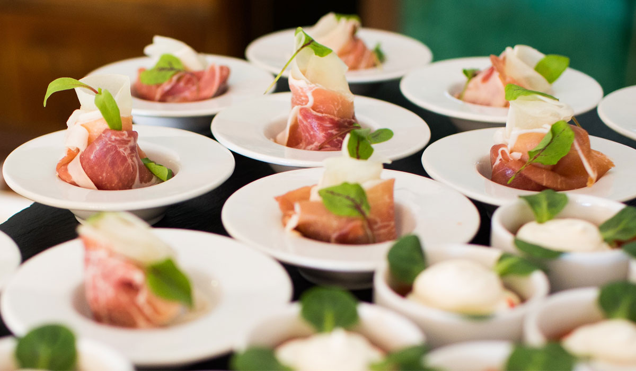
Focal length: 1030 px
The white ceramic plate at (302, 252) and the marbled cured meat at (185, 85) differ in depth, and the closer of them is the white ceramic plate.
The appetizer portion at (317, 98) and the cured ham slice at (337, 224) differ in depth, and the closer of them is the cured ham slice.
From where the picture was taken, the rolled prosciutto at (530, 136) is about 26 in away.
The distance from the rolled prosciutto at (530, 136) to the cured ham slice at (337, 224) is 6 in.
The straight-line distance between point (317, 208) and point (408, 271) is 3 in.
